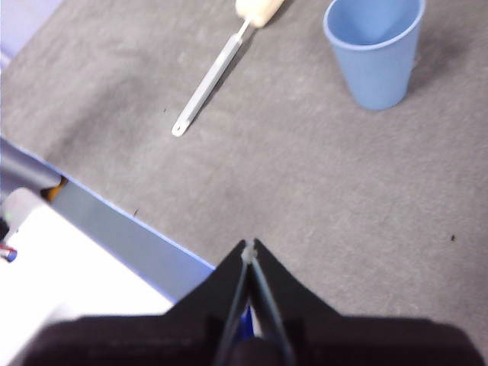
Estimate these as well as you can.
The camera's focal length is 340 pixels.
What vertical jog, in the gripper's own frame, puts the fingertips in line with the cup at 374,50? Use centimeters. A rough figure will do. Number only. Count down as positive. -7
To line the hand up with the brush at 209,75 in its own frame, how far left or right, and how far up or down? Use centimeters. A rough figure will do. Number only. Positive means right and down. -6, -4
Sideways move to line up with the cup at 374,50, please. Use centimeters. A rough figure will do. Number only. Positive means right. 10
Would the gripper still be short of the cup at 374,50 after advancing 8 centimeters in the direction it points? Yes
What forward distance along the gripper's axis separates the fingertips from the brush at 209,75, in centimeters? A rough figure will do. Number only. 38
